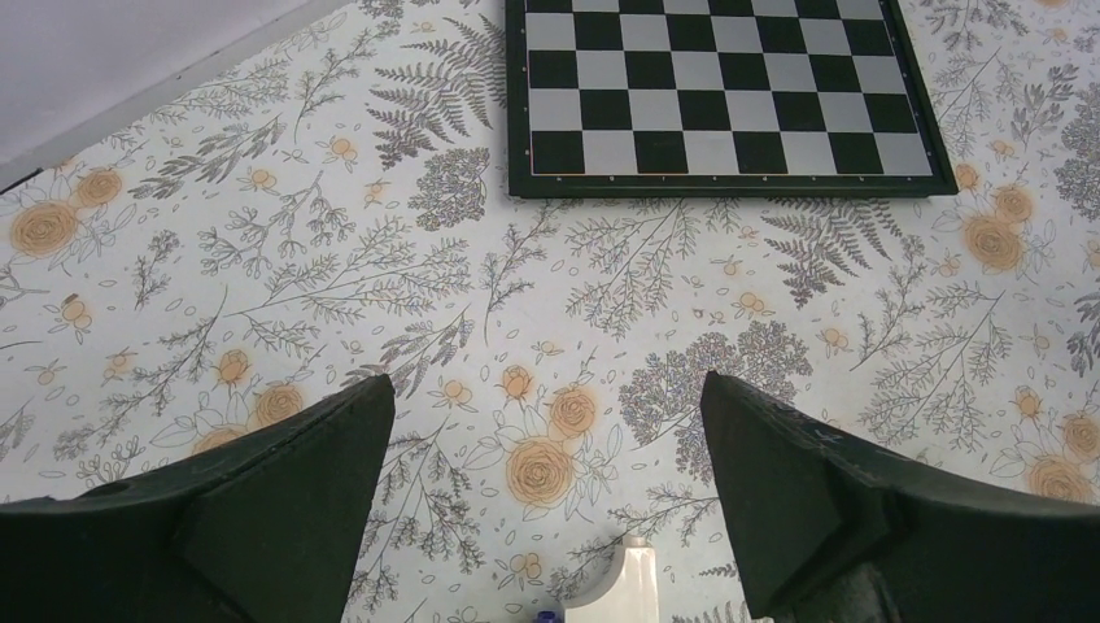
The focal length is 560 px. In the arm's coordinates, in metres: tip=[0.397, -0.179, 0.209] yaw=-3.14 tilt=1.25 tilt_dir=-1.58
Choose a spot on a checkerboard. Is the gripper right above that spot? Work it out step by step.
Checkerboard: at (742, 96)
Going straight down, the gripper lands at: (529, 469)
Error right in the picture ≈ 0.149 m
Error up in the picture ≈ 0.262 m
Picture right, in the arm's axes = (cos(yaw), sin(yaw)) = (cos(-3.14), sin(-3.14)) = (-1.000, -0.002)
Picture up, in the arm's axes = (-sin(yaw), cos(yaw)) = (0.002, -1.000)
Move = error right × picture right + error up × picture up = 0.149 × (-1.000, -0.002) + 0.262 × (0.002, -1.000) = (-0.148, -0.262) m
Target = tip + move = (0.397, -0.179) + (-0.148, -0.262) = (0.249, -0.441) m
Length of the move = √((-0.148)² + (-0.262)²) = 0.301 m
Lined up (within 0.02 m)? 0.301 ≥ 0.02, so no
